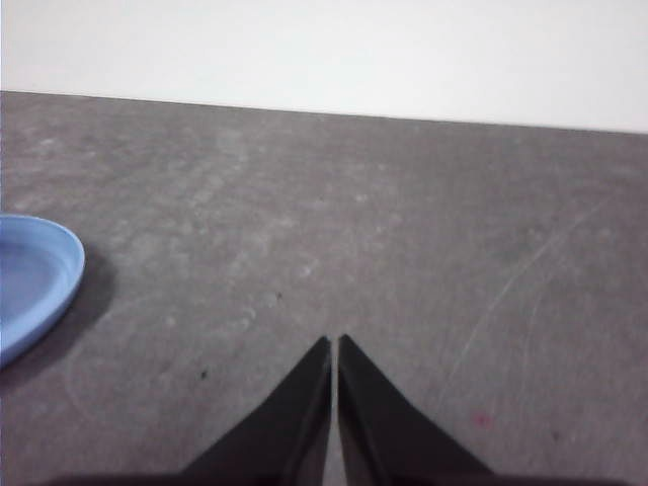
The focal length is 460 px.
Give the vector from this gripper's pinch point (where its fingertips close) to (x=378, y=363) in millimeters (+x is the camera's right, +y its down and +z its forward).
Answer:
(27, 46, 158)

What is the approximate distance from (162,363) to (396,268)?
0.609ft

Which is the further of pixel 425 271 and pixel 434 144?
pixel 434 144

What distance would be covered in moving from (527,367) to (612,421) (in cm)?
5.1

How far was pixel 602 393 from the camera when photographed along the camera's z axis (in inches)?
10.48

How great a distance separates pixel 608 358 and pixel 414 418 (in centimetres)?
26.7

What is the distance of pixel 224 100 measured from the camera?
2.369 feet

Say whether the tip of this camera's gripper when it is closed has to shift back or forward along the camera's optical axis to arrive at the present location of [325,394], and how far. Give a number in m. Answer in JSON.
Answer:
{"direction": "back", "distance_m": 0.021}

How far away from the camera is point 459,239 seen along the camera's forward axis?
40.6cm

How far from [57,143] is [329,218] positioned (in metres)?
0.387

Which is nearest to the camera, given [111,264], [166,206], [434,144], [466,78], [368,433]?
[368,433]

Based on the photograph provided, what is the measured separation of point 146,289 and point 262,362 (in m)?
0.117

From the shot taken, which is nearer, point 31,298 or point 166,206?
point 31,298

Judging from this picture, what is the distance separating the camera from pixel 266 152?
0.571 meters

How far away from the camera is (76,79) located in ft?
2.427

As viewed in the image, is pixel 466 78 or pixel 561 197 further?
pixel 466 78

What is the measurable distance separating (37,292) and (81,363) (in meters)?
0.087

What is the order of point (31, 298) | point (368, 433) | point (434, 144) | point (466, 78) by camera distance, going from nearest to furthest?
point (368, 433) < point (31, 298) < point (434, 144) < point (466, 78)

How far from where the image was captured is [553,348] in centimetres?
29.6

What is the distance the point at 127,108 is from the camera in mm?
705

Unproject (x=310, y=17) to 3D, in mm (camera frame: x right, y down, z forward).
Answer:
(-30, -314, 642)

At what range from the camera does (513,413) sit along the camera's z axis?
0.253 meters

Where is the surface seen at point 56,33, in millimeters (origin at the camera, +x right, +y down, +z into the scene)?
(-426, -321, 705)

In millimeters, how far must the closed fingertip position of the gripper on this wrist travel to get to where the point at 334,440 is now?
135

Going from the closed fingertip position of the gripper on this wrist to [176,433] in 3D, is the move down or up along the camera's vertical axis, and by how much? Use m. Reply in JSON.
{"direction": "down", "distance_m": 0.070}

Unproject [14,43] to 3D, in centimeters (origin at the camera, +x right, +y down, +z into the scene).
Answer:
(-50.3, -31.6, 72.1)

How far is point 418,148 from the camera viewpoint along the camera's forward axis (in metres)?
0.595
